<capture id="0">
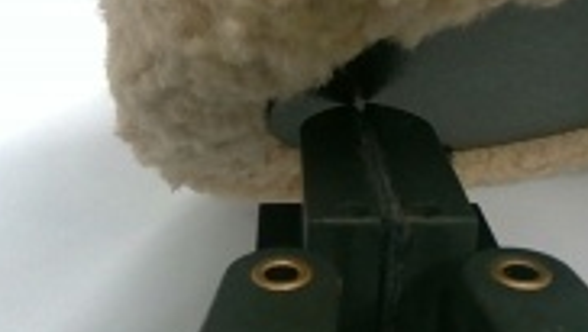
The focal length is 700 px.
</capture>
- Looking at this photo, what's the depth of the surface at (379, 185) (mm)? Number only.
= 91
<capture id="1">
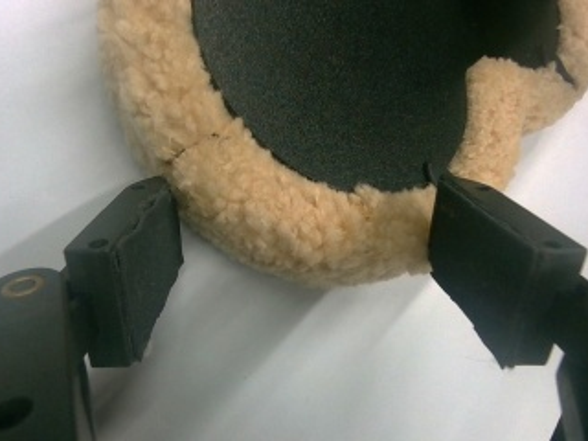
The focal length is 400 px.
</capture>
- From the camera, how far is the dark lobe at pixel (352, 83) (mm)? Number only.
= 113
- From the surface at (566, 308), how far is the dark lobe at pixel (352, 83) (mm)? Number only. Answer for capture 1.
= 76
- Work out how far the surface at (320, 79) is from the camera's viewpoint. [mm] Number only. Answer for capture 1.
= 109
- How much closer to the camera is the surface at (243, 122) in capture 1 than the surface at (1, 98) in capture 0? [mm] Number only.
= 72
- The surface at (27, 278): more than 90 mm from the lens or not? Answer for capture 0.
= Yes
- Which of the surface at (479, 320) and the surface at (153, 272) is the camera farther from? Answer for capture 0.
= surface at (153, 272)
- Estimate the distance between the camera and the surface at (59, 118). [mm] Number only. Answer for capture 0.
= 165
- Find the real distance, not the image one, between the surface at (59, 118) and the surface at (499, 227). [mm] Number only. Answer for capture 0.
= 106
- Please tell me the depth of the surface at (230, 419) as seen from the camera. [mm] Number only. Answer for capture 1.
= 100
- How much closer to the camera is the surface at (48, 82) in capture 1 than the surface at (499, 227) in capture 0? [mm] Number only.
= 65
